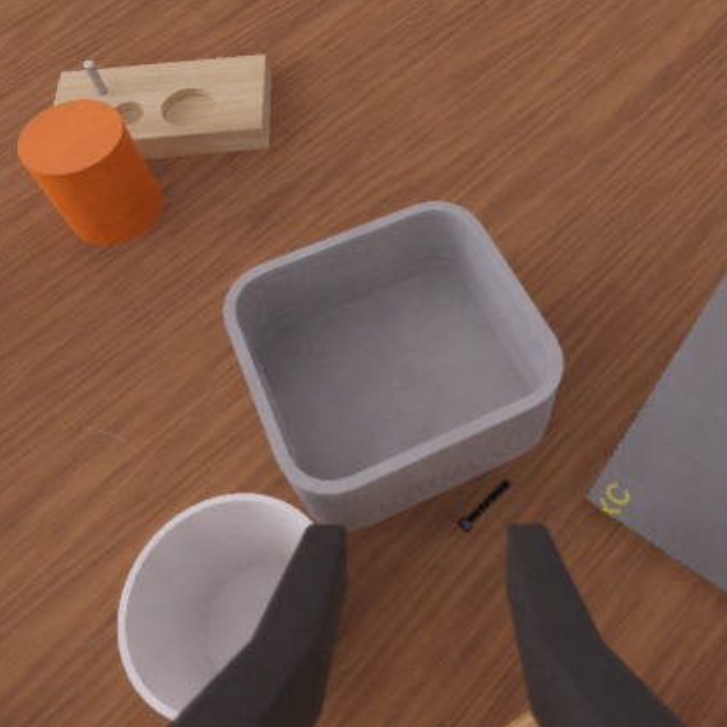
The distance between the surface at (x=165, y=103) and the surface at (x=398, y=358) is 18.5 centimeters.
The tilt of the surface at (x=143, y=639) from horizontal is 80°.
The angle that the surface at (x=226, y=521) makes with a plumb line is 11°.
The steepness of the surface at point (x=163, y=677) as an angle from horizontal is 78°.
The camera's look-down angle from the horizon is 61°.
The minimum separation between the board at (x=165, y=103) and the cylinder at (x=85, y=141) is 0.8 centimeters.
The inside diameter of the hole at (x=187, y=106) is 2.7 centimeters.
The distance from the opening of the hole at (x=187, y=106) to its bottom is 0.6 centimeters.
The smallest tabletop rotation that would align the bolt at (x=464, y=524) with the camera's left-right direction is 41°.
